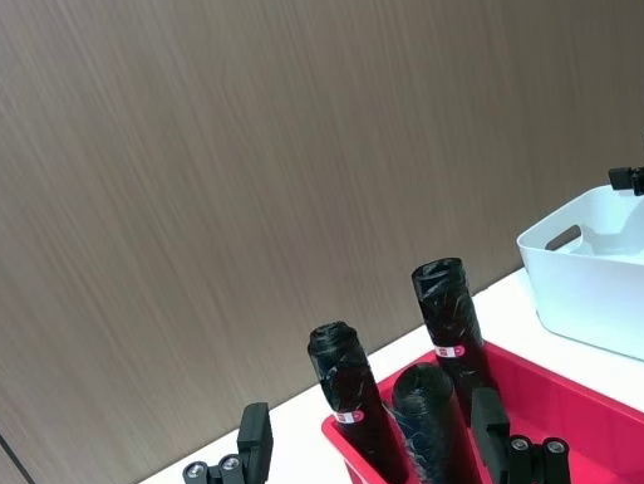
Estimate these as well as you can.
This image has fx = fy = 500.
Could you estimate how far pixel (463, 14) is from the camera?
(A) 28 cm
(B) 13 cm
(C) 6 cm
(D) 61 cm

D

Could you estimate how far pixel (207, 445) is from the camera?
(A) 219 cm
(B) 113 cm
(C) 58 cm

C

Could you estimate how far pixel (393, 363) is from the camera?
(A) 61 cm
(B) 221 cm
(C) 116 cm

A

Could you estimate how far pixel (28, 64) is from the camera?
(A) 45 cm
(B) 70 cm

A

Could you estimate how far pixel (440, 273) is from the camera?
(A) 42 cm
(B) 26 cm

A

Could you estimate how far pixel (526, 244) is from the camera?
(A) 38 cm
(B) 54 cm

B

